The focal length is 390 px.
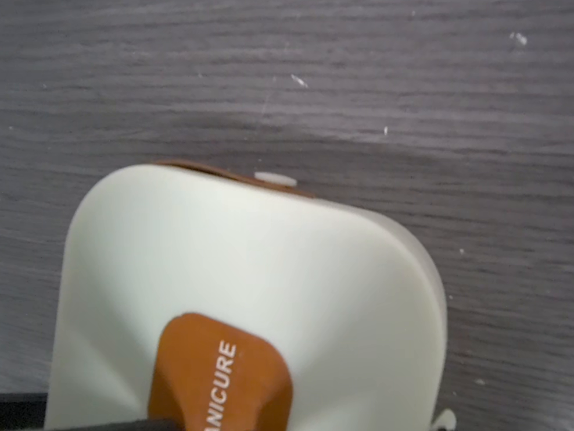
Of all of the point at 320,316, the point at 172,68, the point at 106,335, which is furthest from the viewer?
the point at 172,68

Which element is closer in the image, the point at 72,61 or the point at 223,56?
the point at 223,56

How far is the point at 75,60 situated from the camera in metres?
0.157

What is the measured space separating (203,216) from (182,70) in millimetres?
60

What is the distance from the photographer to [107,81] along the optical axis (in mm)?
151

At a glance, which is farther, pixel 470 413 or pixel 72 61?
pixel 72 61

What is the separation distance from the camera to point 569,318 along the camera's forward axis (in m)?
0.087

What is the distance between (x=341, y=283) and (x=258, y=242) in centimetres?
2.1

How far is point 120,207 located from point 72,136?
0.065 meters

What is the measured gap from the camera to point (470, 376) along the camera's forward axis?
9.8 centimetres

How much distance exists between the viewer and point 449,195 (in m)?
0.100

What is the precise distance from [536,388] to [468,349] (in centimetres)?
1.9

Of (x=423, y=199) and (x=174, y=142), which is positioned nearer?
(x=423, y=199)

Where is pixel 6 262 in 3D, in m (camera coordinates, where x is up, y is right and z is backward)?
(-0.017, -0.106, -0.176)

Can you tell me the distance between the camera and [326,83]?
4.51 inches

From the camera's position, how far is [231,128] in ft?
0.424

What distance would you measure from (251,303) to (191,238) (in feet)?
0.069

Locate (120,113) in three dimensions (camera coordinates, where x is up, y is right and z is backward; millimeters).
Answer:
(32, -55, -149)

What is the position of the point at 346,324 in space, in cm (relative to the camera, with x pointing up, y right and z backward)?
(-2.2, 1.3, -8.3)

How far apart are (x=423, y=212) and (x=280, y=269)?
4.3 centimetres

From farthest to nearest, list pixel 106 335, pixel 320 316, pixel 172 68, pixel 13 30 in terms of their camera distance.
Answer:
pixel 13 30, pixel 172 68, pixel 106 335, pixel 320 316

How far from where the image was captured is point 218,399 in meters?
0.099

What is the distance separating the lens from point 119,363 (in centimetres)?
11.1
